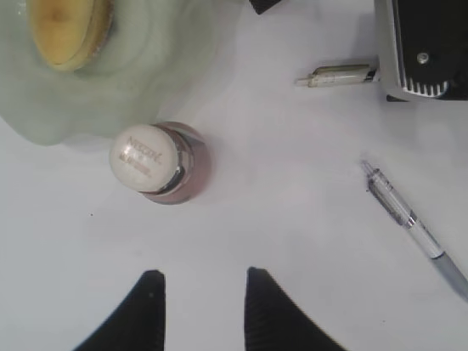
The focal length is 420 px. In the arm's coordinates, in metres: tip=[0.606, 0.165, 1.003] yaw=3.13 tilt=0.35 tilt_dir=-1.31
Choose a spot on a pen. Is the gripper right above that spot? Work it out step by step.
Pen: pixel (380, 186)
Spot straight below the gripper: (226, 219)
Error right in the picture ≈ 0.123 m
Error up in the picture ≈ 0.030 m
Picture right, in the arm's axes = (cos(yaw), sin(yaw)) = (cos(3.13), sin(3.13)) = (-1.000, 0.012)
Picture up, in the arm's axes = (-sin(yaw), cos(yaw)) = (-0.012, -1.000)
Move = error right × picture right + error up × picture up = 0.123 × (-1.000, 0.012) + 0.030 × (-0.012, -1.000) = (-0.123, -0.029) m
New position = tip + move = (0.606, 0.165) + (-0.123, -0.029) = (0.483, 0.136) m
Length of the move = √((-0.123)² + (-0.029)²) = 0.126 m
Lined up (within 0.02 m)? 0.126 ≥ 0.02, so no
